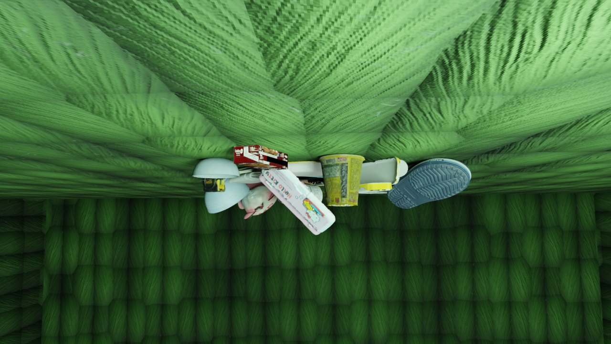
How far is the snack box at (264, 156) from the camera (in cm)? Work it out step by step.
Endpoints: (233, 156), (287, 156)
Actual size ~ 10.7 cm
Size in pixels = 287 - 233 = 54 px
Focal length ~ 440 px
Depth = focal length * actual size / size in pixels = 440 * 10.7 / 54 = 87.2 cm
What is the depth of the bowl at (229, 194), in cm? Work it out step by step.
Endpoints: (206, 207), (246, 184)
Actual size ~ 14.7 cm
Size in pixels = sqrt((246 - 206)**2 + (207 - 184)**2) = 46 px
Depth = focal length * actual size / size in pixels = 440 * 14.7 / 46 = 140.6 cm
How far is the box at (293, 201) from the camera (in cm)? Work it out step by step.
Endpoints: (263, 169), (325, 230)
Actual size ~ 19.9 cm
Size in pixels = sqrt((325 - 263)**2 + (230 - 169)**2) = 87 px
Depth = focal length * actual size / size in pixels = 440 * 19.9 / 87 = 100.6 cm
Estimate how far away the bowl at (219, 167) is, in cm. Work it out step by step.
Endpoints: (193, 170), (238, 170)
Actual size ~ 10.3 cm
Size in pixels = 238 - 193 = 45 px
Depth = focal length * actual size / size in pixels = 440 * 10.3 / 45 = 100.7 cm
